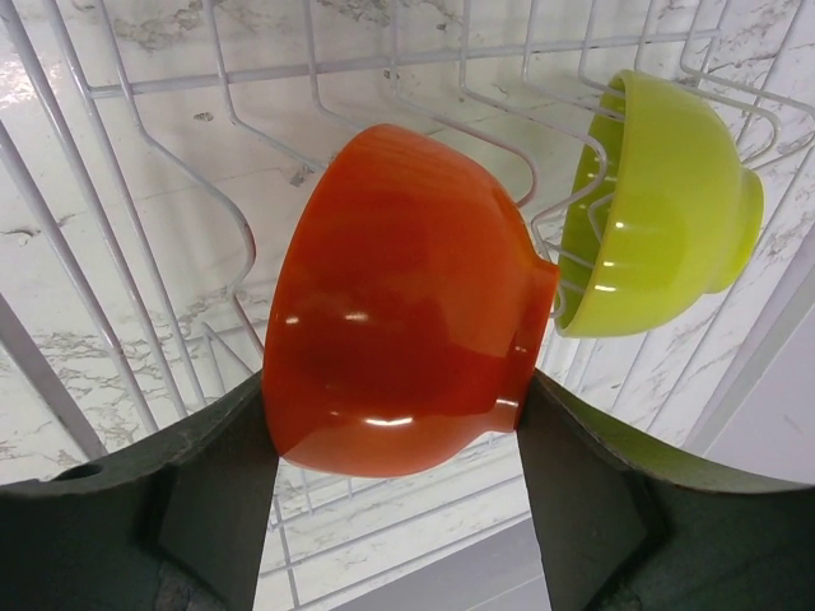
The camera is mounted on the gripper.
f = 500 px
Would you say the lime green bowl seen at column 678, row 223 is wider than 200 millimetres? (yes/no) no
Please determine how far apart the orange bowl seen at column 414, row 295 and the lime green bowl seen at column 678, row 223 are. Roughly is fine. 114 millimetres
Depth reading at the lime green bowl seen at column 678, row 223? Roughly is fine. 173 millimetres
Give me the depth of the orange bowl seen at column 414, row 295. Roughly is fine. 113 millimetres
